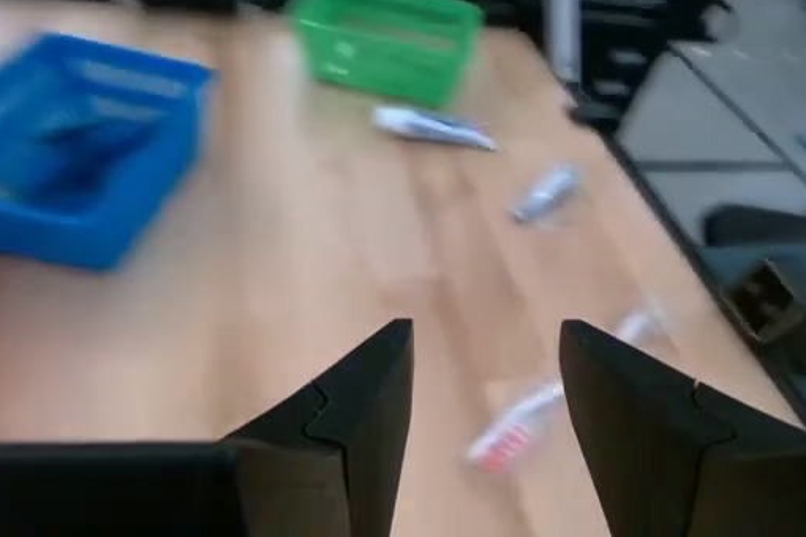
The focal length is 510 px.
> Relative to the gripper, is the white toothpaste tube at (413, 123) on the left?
Yes
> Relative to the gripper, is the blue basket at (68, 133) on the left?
Yes
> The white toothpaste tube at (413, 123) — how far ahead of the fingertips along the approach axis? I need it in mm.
Roughly 326 mm
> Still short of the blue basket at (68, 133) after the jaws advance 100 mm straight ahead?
Yes
